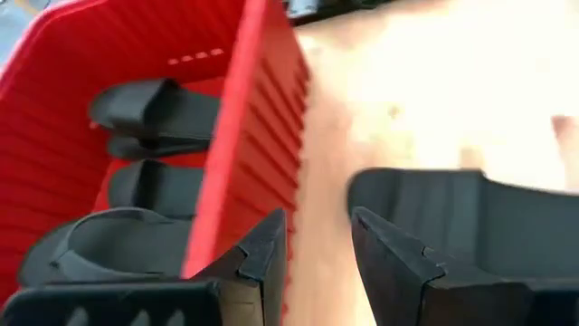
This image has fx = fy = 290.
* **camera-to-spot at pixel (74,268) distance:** 339 mm.
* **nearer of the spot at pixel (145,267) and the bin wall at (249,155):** The bin wall at (249,155).
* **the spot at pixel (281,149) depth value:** 362 mm.
